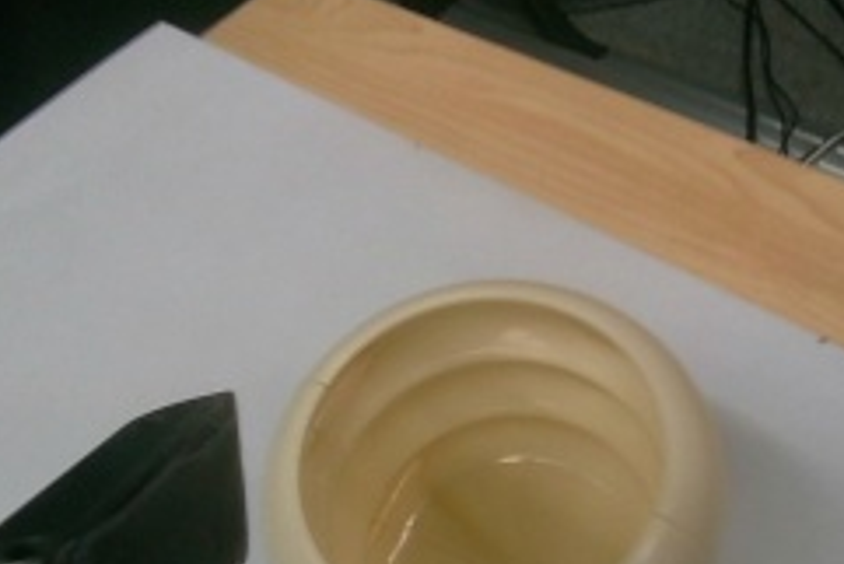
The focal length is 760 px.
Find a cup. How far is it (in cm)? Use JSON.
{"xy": [446, 551], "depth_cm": 24.9}
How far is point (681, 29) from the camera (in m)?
1.373
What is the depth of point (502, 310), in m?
0.184
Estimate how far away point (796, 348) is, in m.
0.277
